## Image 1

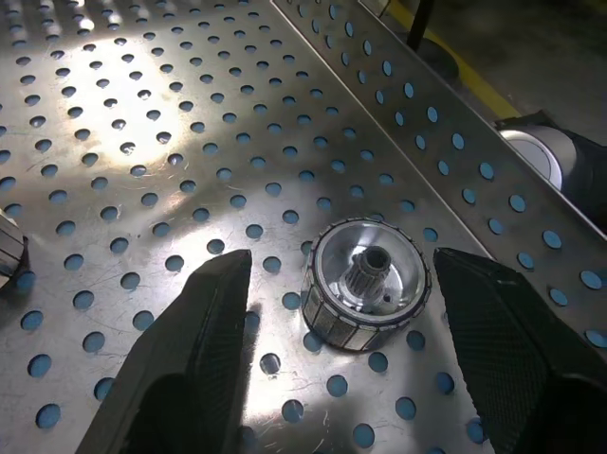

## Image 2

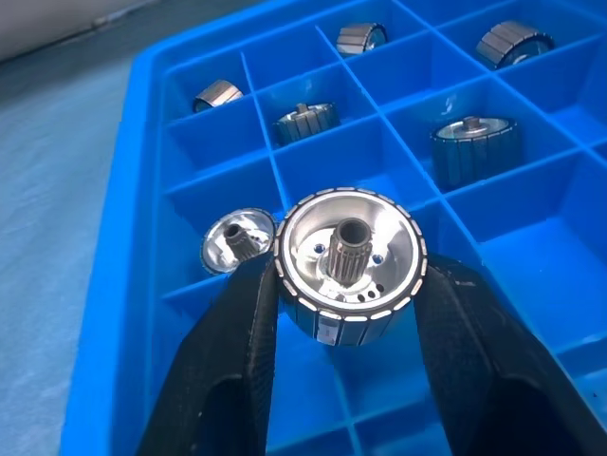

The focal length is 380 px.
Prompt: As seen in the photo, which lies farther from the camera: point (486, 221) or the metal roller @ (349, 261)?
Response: Point (486, 221)

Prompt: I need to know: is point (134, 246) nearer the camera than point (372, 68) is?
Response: Yes

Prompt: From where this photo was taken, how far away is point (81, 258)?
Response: 8.8 inches

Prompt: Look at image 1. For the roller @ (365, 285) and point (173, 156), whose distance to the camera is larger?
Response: Point (173, 156)

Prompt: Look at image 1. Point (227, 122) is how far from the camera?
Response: 6.4 inches

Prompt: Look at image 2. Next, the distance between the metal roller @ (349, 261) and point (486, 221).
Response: 3.1 inches

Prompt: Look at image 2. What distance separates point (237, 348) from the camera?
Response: 2.6 inches

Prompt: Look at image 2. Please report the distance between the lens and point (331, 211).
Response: 4.2 inches

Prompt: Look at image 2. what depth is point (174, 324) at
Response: 5.0 inches

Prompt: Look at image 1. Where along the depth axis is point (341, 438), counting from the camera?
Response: 4.1 inches

